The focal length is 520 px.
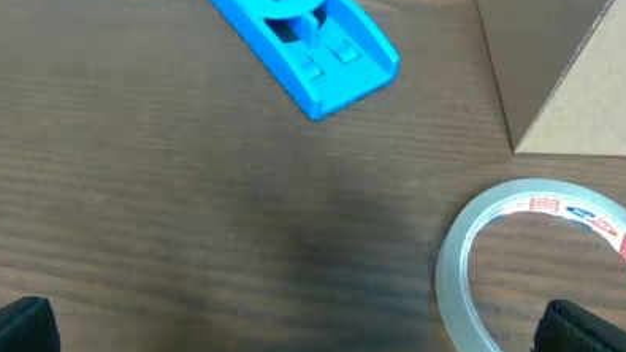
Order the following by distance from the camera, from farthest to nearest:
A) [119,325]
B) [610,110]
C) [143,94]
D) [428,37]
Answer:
[428,37]
[143,94]
[610,110]
[119,325]

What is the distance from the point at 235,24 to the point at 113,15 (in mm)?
73

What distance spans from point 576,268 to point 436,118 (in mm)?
88

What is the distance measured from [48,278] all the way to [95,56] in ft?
0.397

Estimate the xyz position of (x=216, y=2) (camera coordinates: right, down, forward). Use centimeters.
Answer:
(-5.4, -9.6, 27.7)

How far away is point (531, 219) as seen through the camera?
0.225 metres

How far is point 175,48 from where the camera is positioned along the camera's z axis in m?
0.268

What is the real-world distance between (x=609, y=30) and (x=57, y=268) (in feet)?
0.732

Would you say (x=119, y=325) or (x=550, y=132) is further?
(x=550, y=132)

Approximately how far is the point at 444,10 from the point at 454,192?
0.394ft

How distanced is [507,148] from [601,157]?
4.4cm

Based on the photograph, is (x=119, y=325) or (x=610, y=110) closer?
(x=119, y=325)

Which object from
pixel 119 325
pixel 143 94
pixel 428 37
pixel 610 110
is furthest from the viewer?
pixel 428 37

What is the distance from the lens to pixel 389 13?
0.947 feet

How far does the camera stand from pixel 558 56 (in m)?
0.199

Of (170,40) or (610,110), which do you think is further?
(170,40)

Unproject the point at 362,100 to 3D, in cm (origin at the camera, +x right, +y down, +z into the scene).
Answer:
(2.4, -3.7, 25.5)

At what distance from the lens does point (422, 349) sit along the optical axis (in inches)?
7.66

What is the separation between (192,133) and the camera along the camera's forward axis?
24.0cm

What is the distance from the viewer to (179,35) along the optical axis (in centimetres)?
27.3

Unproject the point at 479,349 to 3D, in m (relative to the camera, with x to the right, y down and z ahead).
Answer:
(0.058, 0.061, 0.187)

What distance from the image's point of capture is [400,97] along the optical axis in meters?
0.256

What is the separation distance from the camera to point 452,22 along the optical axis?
0.287m
